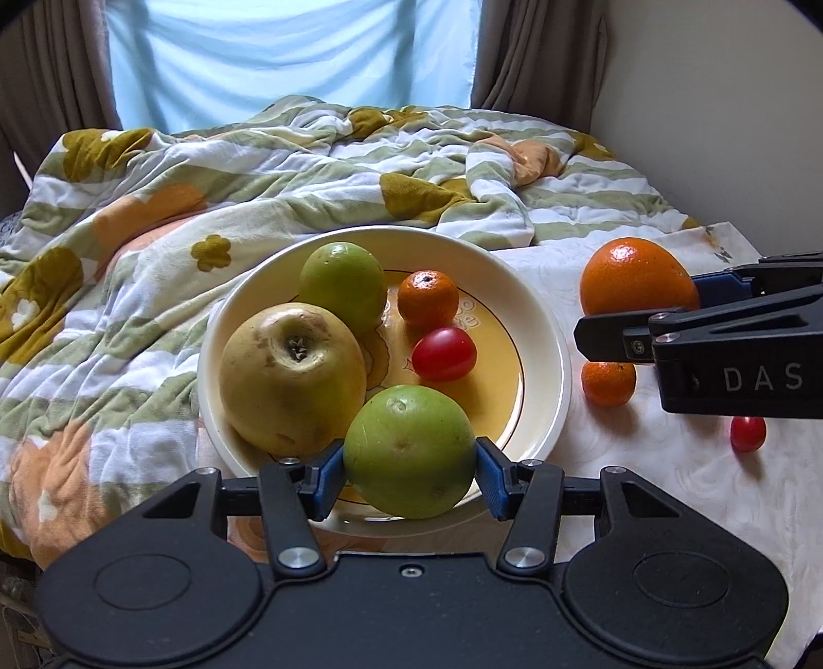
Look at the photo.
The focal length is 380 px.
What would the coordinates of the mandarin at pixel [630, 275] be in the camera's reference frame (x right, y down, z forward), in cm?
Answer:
(8.5, -3.3, 12.9)
